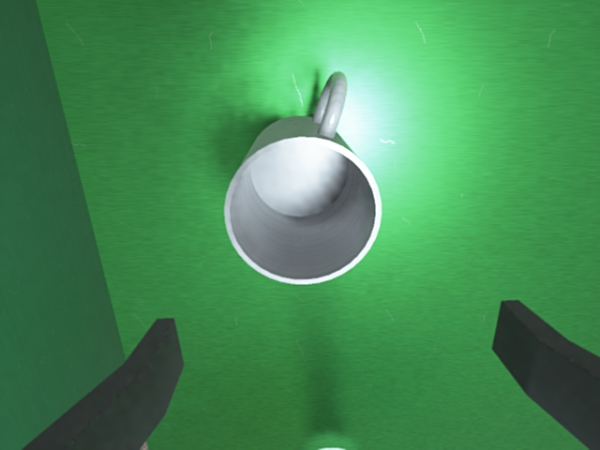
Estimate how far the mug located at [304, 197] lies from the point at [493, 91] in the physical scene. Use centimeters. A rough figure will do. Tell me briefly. About 18 cm apart.
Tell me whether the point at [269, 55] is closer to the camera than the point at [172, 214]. yes
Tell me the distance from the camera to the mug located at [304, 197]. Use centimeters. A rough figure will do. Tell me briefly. It's 32 cm away.
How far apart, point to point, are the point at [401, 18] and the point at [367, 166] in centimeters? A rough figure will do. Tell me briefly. Close to 11 cm.
